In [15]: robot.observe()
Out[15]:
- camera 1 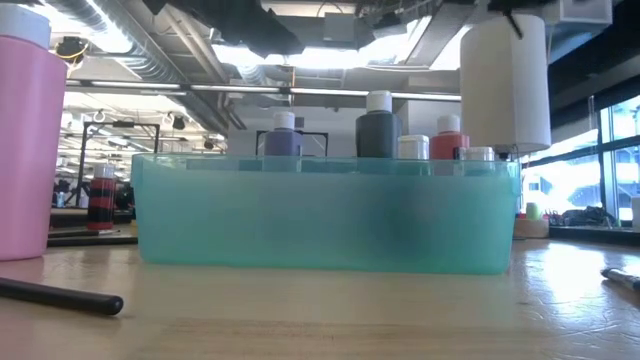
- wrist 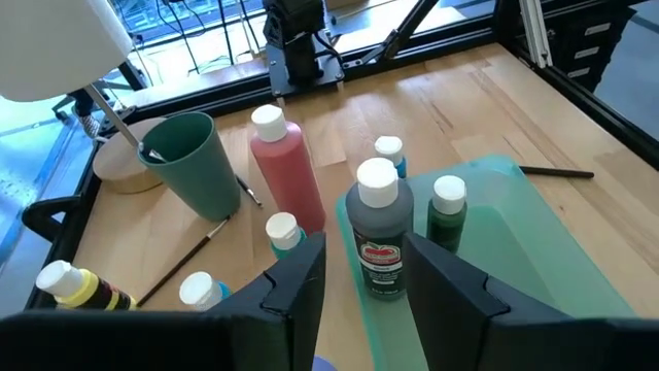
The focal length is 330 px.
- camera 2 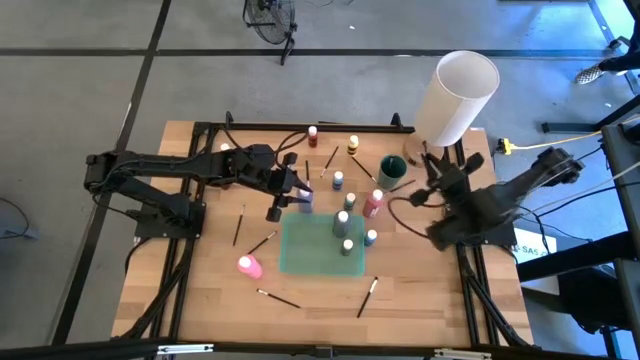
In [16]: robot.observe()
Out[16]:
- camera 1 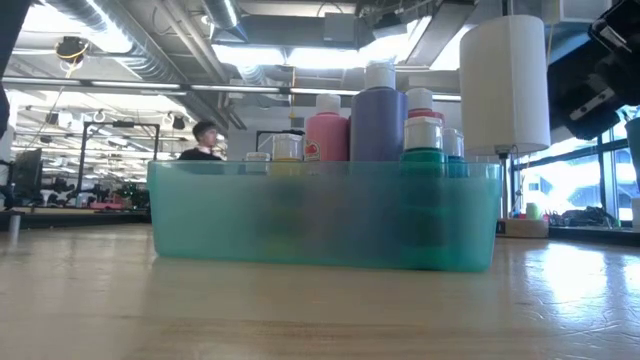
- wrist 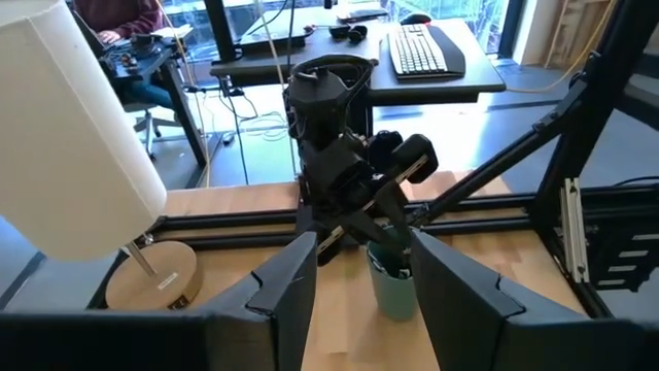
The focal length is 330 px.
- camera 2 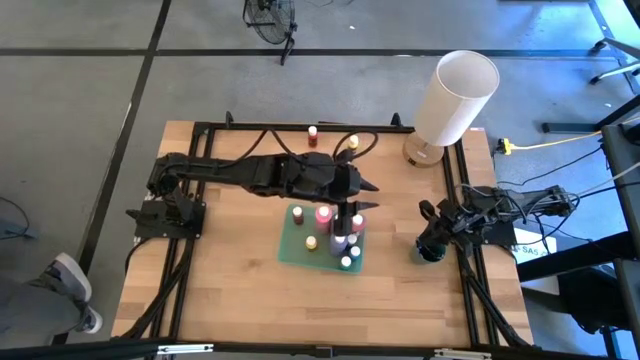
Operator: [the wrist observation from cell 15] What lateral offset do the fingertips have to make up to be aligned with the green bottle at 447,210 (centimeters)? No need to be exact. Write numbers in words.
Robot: Right nine centimetres.
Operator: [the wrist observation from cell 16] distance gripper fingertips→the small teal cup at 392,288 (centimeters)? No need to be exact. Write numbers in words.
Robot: Thirty-one centimetres.
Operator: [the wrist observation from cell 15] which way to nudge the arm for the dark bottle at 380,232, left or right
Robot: Right.
